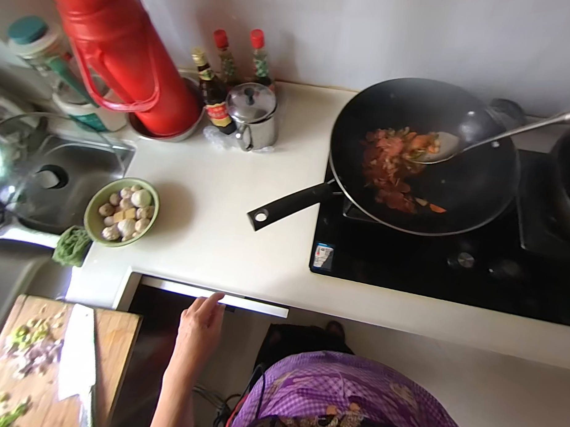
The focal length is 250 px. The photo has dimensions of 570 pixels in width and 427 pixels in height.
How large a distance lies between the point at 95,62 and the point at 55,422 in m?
0.718

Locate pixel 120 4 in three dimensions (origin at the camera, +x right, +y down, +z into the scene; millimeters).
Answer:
(-302, -384, 452)

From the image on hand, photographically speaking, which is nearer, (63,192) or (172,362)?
(172,362)

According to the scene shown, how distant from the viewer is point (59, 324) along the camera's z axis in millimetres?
565

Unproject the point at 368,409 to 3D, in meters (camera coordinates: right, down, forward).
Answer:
(0.123, 0.289, 0.364)

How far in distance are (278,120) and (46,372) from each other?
0.815m

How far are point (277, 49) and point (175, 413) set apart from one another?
0.799m

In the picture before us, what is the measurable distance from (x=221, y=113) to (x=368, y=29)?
0.404 metres

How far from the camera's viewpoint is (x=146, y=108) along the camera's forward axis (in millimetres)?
567

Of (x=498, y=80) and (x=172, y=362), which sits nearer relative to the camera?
(x=172, y=362)

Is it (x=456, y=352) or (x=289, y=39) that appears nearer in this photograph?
(x=289, y=39)

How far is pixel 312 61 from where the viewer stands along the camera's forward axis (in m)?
0.668

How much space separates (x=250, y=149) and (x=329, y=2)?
0.379m

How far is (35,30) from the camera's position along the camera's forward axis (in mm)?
566

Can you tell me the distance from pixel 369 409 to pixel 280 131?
26.03 inches

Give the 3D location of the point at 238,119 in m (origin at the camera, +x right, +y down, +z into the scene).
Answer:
(-0.114, -0.233, 0.612)

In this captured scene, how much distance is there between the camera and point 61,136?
813 mm

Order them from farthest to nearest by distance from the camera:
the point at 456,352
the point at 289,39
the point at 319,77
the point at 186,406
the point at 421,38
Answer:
1. the point at 456,352
2. the point at 319,77
3. the point at 289,39
4. the point at 421,38
5. the point at 186,406

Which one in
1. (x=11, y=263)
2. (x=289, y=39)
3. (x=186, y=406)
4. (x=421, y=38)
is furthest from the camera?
(x=11, y=263)

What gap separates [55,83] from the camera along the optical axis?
63.1 cm

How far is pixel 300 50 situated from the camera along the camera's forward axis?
25.67 inches

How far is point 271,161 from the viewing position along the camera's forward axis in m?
0.705

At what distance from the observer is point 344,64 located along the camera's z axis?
2.129 ft
